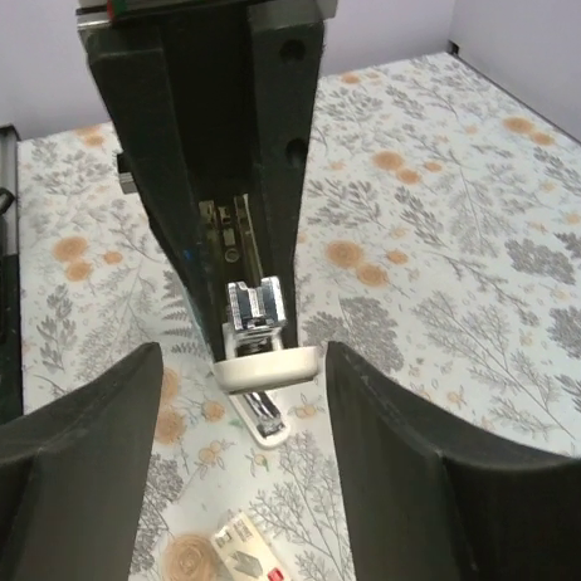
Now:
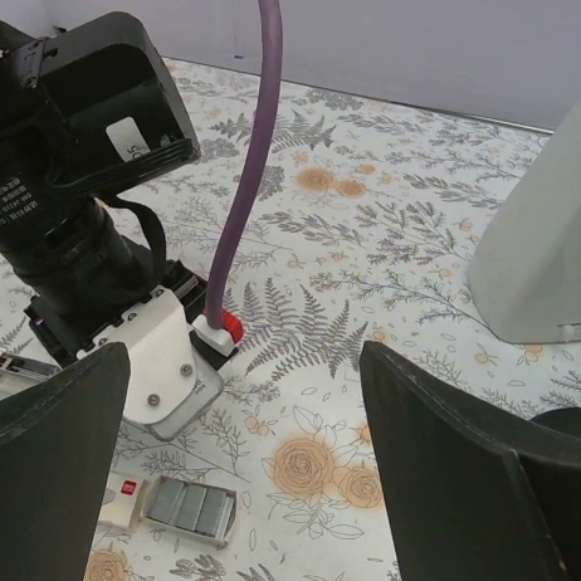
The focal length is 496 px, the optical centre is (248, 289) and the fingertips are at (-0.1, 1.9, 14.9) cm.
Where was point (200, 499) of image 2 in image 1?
out of view
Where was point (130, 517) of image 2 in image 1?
out of view
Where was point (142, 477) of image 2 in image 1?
[292, 575]
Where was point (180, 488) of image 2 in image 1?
out of view
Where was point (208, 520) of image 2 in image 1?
out of view
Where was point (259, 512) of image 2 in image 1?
out of view
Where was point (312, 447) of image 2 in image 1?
out of view
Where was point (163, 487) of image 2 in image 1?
out of view
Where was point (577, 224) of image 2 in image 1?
out of view
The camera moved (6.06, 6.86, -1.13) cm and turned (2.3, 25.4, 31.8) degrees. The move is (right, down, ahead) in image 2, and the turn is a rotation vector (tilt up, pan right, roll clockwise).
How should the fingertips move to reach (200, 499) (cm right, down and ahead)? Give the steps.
Same point in image 1: out of view, so can't triangulate
Estimated depth ≈ 31.4 cm
Right of the camera = (x - centre x) × depth / focal length = (200 - 248) × 31.4 / 496 = -3.0 cm
Down from the camera = (y - centre y) × depth / focal length = (499 - 289) × 31.4 / 496 = 13.3 cm
From the fingertips = (right, down, depth) - fingertips = (-3.0, 13.3, 31.4) - (-0.1, 1.9, 14.9) = (-2.9, 11.4, 16.5) cm
Would closing now pinch that exact spot? no
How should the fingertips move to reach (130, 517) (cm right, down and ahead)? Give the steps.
Same point in image 1: out of view, so can't triangulate
Estimated depth ≈ 30.6 cm
Right of the camera ≈ -7.4 cm
Down from the camera ≈ 14.2 cm
From the fingertips = (right, down, depth) - fingertips = (-7.4, 14.2, 30.6) - (-0.1, 1.9, 14.9) = (-7.3, 12.3, 15.7) cm
Would closing now pinch that exact spot? no
